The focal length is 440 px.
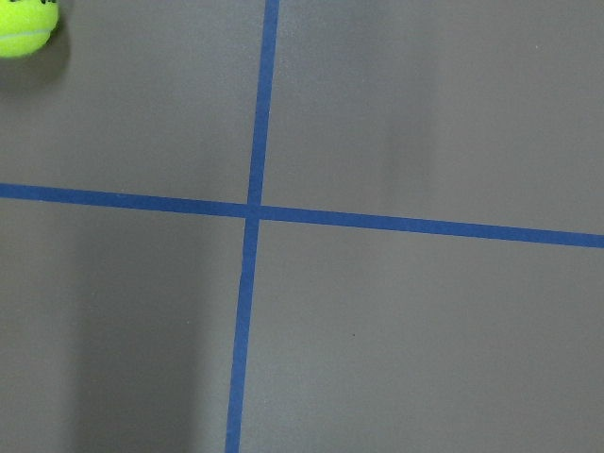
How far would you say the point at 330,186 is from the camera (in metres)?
0.320

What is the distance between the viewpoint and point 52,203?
0.307m

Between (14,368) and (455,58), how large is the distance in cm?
39.0

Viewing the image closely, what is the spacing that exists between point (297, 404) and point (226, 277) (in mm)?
106

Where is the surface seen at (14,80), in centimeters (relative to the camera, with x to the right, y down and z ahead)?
(-20.2, -10.1, 30.5)

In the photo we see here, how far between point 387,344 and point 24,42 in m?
0.316

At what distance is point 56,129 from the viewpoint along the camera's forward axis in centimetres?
30.7

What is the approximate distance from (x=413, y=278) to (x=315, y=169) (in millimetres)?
109

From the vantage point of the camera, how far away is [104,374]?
0.310 m

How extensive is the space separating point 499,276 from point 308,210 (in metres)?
0.153

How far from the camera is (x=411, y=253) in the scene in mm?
324

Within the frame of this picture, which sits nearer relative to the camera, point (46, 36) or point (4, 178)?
point (46, 36)

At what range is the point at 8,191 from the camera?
305mm

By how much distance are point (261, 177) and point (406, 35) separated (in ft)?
0.496

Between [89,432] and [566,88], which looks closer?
[89,432]

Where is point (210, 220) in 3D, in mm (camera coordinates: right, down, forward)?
(-66, -3, 315)

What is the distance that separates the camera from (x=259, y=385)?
12.48 inches

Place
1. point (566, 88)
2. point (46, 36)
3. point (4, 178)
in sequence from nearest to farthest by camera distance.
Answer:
point (46, 36) < point (4, 178) < point (566, 88)

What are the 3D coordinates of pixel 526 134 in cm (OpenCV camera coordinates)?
(17.0, -6.9, 33.0)

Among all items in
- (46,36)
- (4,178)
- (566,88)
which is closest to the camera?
(46,36)

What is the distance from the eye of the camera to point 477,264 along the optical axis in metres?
0.328

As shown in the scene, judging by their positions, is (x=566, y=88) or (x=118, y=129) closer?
(x=118, y=129)

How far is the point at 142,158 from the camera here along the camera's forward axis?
1.021ft
